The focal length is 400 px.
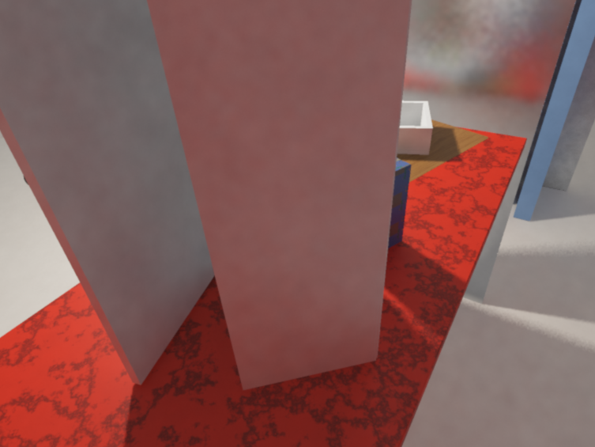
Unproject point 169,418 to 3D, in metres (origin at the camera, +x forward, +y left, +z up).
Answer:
(0.525, 0.168, -0.257)

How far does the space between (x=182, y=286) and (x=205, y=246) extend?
0.085 m

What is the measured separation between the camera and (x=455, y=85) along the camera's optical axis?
131.5 cm

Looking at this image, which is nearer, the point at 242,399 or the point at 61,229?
the point at 61,229

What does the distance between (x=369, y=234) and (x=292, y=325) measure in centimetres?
15.4

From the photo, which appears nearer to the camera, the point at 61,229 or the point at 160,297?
the point at 61,229

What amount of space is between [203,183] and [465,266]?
544 mm

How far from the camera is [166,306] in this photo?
0.600m

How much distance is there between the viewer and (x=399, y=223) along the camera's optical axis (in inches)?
29.81

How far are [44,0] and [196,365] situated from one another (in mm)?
474

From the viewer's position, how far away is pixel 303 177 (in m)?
0.379

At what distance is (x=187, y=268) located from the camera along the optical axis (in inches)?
25.39

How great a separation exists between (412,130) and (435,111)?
0.416 metres

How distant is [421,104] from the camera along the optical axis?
1.188m

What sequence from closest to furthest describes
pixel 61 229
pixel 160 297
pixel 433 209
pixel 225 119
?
pixel 225 119 < pixel 61 229 < pixel 160 297 < pixel 433 209

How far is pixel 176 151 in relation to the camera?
1.885 feet

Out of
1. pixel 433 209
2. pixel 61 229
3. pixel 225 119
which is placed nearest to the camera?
pixel 225 119

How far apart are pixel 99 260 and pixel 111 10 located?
0.272m

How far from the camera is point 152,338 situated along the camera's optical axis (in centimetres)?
57.8

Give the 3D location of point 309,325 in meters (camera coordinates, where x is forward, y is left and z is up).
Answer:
(0.503, -0.015, -0.128)

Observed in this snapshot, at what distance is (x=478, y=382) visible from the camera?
143.0 cm

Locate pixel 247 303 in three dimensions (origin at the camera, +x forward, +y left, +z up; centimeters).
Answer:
(45.9, 5.7, -9.1)

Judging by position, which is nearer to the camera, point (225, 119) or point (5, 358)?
point (225, 119)
